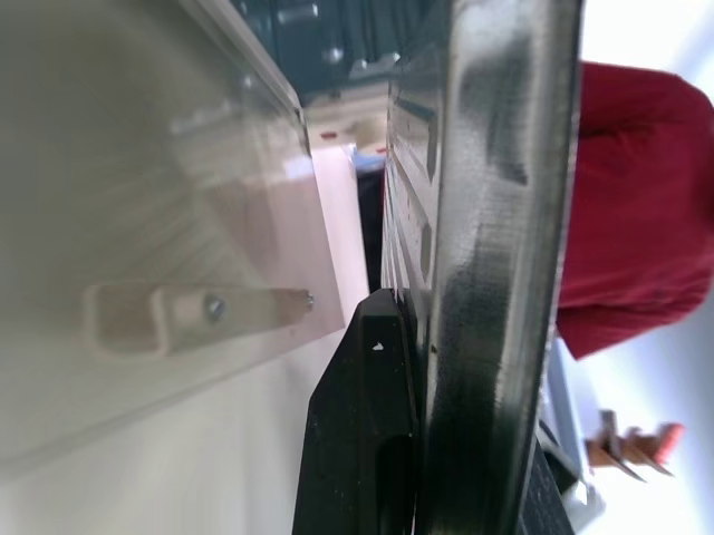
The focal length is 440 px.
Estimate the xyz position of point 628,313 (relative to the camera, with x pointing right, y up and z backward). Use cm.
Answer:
(54.3, -9.1, -86.9)

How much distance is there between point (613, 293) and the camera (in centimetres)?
84.5

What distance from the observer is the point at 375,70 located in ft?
0.961

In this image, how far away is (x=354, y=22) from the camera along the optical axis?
29.4 centimetres

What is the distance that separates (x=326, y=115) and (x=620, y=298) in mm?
780

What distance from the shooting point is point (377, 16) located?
0.963 feet

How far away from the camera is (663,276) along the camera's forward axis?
2.738 feet

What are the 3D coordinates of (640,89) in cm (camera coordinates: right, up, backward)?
(52.9, 33.5, -80.8)

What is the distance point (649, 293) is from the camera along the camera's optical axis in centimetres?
84.6

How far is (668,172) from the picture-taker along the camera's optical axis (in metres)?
0.816

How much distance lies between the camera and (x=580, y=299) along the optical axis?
86.1cm

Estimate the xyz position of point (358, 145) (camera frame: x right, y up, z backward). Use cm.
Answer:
(0.1, 9.6, -34.0)

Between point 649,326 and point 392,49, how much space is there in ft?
2.773

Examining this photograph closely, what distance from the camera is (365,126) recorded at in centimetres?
32.1
